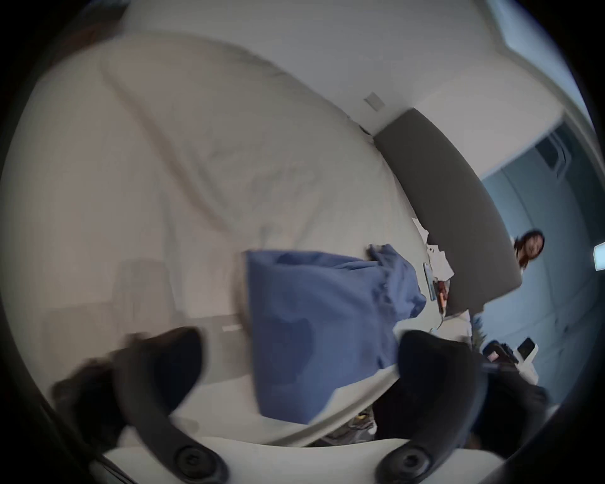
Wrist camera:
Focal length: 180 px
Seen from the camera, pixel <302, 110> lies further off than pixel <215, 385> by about 15.5in.
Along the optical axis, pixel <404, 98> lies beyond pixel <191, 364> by 36.8in.
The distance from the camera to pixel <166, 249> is 4.8in.
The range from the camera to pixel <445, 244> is 32.5in.
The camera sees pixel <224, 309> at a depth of 5.4in.
